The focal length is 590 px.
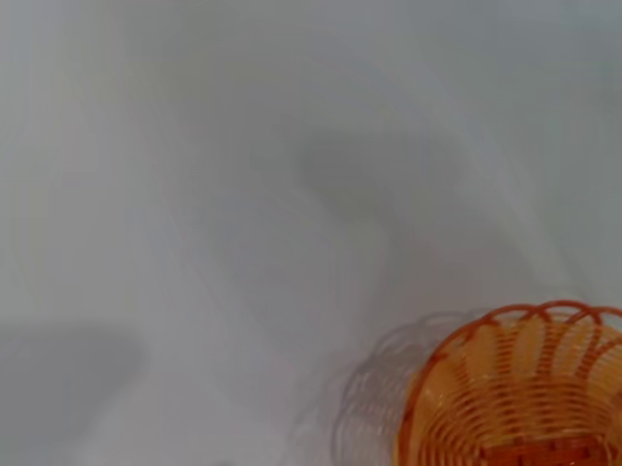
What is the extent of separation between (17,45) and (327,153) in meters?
0.177

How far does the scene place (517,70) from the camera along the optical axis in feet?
1.425

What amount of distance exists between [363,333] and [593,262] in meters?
0.169

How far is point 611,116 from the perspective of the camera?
0.444m

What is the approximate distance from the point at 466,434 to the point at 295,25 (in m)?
0.267

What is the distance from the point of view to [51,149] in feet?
0.981

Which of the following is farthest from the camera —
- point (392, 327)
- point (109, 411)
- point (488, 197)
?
point (488, 197)

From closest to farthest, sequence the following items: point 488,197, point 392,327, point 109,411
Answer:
1. point 109,411
2. point 392,327
3. point 488,197

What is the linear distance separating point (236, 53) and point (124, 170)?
10.8 cm

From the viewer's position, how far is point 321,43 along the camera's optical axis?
38.7 cm

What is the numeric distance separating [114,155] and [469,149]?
22.1cm

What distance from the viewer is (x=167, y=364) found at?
0.892 feet

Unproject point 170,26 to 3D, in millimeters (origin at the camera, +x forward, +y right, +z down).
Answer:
(355, -80, -125)

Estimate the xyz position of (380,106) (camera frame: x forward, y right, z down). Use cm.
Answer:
(37.9, 4.9, -8.3)

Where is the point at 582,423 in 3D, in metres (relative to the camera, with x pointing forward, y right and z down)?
(0.296, 0.138, 0.093)

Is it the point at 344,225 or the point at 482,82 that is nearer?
the point at 344,225

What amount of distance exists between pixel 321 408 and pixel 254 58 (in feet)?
0.694

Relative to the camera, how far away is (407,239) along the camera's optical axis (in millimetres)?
342

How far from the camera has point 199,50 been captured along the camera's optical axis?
1.164ft

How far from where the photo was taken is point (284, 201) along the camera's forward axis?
328 mm

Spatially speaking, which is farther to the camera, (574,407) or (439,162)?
(439,162)

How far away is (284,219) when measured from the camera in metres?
0.323
